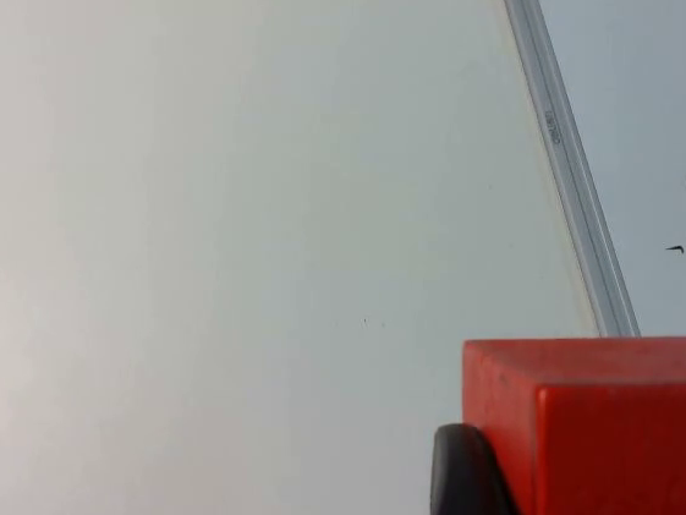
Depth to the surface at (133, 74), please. 0.458m
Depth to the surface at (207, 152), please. 0.438m
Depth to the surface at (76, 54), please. 0.463m
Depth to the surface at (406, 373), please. 0.388m
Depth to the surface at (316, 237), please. 0.417m
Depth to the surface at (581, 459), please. 0.091m
